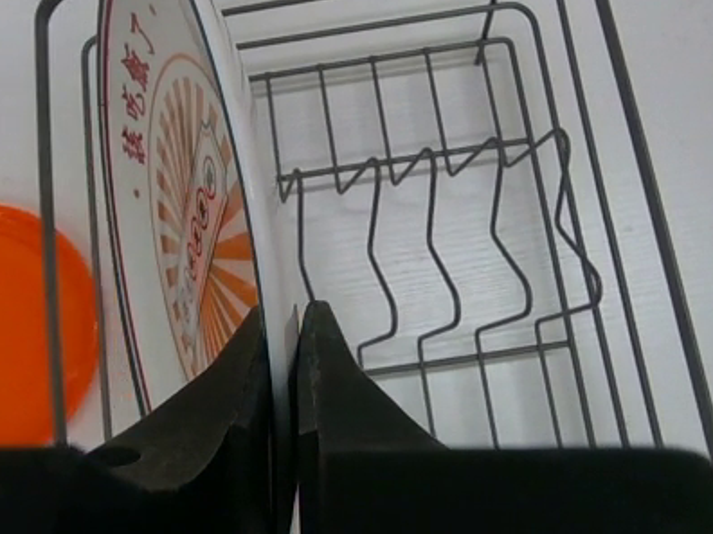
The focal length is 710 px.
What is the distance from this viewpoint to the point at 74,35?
426 millimetres

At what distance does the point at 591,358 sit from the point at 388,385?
10.7cm

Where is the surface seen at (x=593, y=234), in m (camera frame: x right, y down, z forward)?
(0.129, -0.018, 0.395)

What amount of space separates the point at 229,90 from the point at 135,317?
14.7cm

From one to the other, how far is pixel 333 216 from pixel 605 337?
0.519 ft

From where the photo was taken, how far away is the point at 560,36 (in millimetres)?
413

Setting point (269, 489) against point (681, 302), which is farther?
point (681, 302)

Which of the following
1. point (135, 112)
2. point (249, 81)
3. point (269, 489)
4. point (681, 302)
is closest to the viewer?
point (269, 489)

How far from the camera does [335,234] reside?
39.8cm

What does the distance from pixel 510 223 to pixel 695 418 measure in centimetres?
13.6

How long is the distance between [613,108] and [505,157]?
0.069m

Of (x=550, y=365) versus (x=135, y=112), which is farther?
(x=550, y=365)

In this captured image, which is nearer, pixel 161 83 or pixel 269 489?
pixel 269 489

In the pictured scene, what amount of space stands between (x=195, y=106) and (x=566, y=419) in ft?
0.903

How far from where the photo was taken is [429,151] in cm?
40.1

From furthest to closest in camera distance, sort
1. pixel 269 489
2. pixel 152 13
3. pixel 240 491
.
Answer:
pixel 152 13
pixel 240 491
pixel 269 489

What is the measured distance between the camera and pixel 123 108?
0.730 ft

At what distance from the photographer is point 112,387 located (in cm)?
39.0

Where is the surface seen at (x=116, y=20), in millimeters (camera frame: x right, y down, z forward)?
(-73, -75, 207)

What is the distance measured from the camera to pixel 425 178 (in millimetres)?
402

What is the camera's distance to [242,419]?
86mm

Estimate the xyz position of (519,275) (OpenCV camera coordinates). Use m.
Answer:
(0.087, 0.004, 0.389)

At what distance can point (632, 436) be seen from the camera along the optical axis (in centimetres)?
37.4
